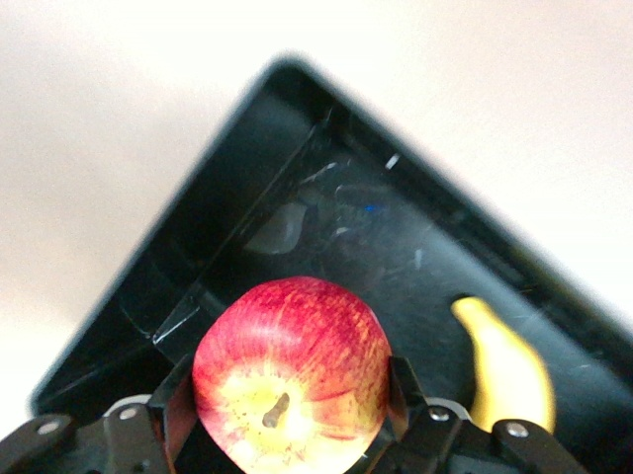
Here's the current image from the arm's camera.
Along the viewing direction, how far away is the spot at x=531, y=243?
0.241 metres
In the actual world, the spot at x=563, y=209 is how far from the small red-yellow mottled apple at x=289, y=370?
0.208 metres
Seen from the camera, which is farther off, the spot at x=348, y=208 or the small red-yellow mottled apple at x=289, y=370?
The spot at x=348, y=208
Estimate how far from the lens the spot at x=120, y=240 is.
0.293 metres
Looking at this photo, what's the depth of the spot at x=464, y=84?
0.237 metres
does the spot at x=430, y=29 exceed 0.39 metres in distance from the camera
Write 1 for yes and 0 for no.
0
